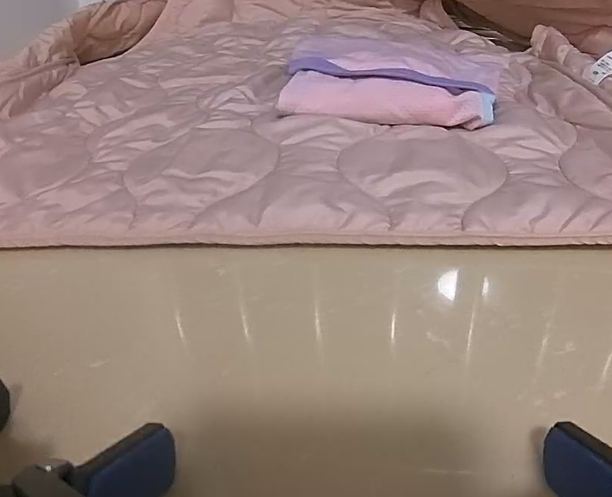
Query: From the camera, how far is point column 66, row 53?
Result: ~20.7 inches.
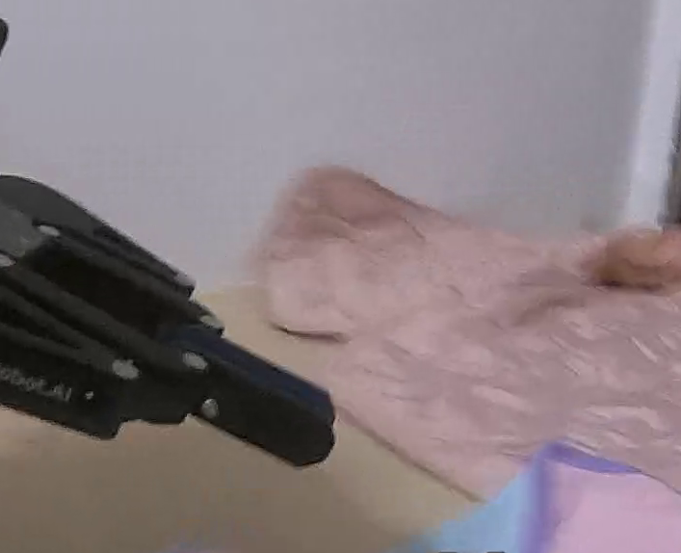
Query: From the camera, how far is point column 310, row 314?
Result: ~22.7 inches.
